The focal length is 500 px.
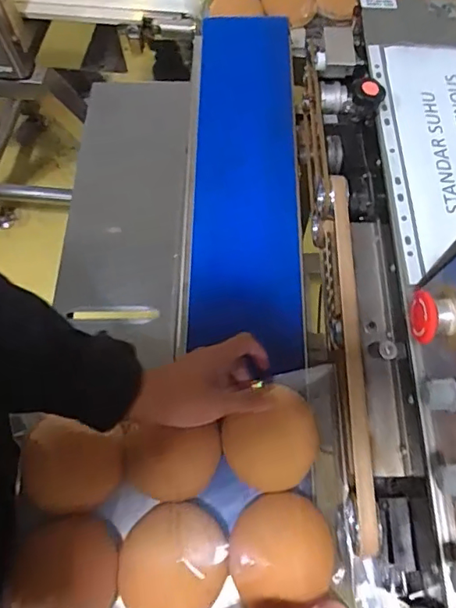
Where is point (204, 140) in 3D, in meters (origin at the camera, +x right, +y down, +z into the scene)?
(-0.039, -0.287, 0.833)

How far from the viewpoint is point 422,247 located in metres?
0.470

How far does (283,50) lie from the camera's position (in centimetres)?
75.4

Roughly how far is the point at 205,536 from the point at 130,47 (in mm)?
838

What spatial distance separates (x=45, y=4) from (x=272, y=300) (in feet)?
2.235

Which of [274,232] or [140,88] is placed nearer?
[140,88]

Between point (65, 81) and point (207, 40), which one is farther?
point (65, 81)

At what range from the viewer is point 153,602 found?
1.558 feet

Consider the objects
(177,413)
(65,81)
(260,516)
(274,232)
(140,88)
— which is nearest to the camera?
(177,413)

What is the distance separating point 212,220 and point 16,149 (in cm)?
107.0

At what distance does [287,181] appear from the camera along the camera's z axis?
0.822m

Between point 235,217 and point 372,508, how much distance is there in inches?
20.64

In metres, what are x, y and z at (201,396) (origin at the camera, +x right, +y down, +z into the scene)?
(-0.022, 0.078, 0.460)

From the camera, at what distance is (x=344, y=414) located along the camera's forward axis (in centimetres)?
50.1

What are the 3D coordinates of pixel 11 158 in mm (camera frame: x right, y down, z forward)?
(-715, -493, 1642)

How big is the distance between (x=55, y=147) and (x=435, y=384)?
1521 millimetres

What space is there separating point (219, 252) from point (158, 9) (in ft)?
1.535

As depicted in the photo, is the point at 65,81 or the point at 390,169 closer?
the point at 390,169

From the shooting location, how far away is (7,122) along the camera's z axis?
1449mm

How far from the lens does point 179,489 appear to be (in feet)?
1.687

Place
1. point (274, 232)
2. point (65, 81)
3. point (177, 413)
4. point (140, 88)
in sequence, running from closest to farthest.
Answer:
point (177, 413), point (140, 88), point (274, 232), point (65, 81)

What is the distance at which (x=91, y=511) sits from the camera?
0.528m

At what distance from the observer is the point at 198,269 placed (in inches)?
33.34
